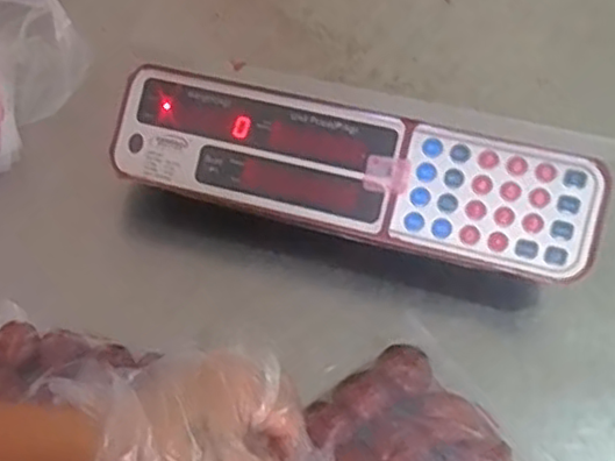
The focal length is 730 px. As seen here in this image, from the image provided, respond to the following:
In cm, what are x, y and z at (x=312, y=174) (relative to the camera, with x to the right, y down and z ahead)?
(0.2, -4.2, 54.7)

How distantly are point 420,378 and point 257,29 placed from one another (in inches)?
10.78

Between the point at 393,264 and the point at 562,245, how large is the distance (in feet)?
0.378

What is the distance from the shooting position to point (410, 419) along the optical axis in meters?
0.481

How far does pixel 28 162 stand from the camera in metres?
0.576

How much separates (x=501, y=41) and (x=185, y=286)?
0.987 feet

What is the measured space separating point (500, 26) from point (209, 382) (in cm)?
36.9

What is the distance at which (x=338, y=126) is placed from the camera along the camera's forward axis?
1.779 feet

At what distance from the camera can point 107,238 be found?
555 mm

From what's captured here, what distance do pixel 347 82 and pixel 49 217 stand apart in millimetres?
252

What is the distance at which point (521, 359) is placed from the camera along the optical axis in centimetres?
55.6

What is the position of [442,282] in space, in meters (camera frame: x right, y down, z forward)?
(0.098, 0.038, 0.581)

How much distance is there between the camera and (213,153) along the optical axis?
1.784ft

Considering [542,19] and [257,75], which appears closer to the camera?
[257,75]

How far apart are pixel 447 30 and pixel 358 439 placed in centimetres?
31.0

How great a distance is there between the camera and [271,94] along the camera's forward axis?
0.531 m

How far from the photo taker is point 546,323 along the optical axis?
1.889 feet

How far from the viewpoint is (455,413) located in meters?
0.487

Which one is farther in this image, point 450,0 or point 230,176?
point 450,0

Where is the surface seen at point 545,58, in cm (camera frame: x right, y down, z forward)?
(17.3, -12.9, 57.6)
